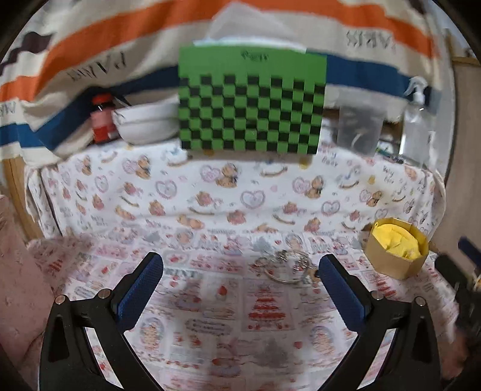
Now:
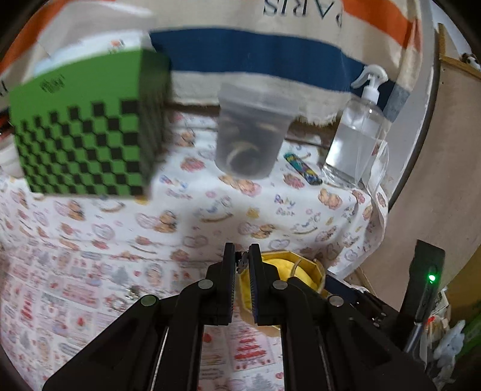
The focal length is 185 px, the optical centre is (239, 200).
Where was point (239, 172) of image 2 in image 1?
[359, 151]
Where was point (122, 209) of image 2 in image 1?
[283, 173]
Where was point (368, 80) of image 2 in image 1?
[415, 88]
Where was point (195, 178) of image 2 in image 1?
[337, 150]
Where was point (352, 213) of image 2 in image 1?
[423, 186]
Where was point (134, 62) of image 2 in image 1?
[323, 64]
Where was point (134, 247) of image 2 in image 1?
[276, 217]
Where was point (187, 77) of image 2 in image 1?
hidden
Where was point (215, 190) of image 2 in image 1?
[352, 159]
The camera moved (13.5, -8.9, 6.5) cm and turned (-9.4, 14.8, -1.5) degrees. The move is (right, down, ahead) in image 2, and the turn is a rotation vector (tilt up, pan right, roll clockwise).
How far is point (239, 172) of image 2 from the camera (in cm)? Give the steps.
In image 1: (359, 151)
Lens distortion: too large to triangulate
Estimated depth ≈ 21.5 cm
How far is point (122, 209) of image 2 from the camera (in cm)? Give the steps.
In image 1: (283, 173)
Lens distortion: too large to triangulate
Estimated depth ≈ 18.7 cm
